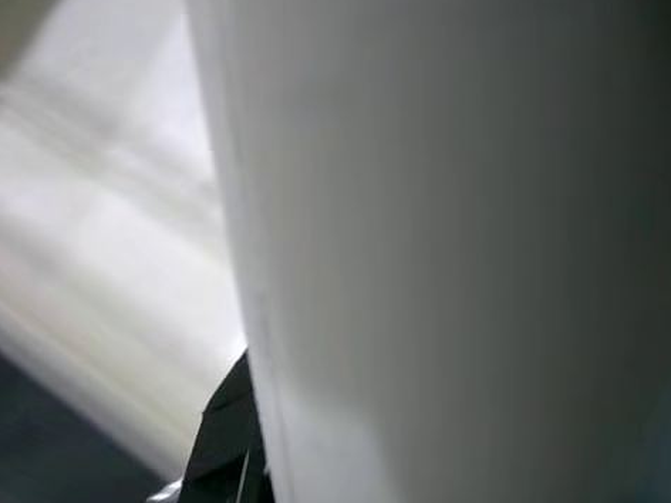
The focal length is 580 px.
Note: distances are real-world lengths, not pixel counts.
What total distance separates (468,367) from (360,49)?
0.03m

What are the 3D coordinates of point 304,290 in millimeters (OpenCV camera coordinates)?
(-3, 4, 59)

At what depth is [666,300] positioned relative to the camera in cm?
6.1

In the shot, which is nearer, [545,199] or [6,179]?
[545,199]

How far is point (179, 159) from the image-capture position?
0.645 ft

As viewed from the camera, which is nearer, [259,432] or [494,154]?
[494,154]

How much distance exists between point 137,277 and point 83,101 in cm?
6.9

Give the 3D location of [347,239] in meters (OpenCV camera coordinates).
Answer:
(0.001, -0.001, 0.055)

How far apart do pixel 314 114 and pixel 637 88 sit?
0.092ft

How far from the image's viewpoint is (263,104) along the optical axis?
0.184 feet

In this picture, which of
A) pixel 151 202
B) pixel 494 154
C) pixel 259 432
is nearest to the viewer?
pixel 494 154

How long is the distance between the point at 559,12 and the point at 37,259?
199 mm

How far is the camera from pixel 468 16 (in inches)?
1.75

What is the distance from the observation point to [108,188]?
199 mm

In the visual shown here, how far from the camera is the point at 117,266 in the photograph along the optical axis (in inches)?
7.66

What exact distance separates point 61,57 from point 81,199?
0.06m

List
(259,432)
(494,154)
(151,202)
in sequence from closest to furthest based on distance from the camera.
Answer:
1. (494,154)
2. (259,432)
3. (151,202)

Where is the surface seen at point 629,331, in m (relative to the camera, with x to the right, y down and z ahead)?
(0.030, 0.008, 0.058)

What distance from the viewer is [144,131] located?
0.20 meters

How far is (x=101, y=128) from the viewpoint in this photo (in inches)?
8.07

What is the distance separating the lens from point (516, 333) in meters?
0.06
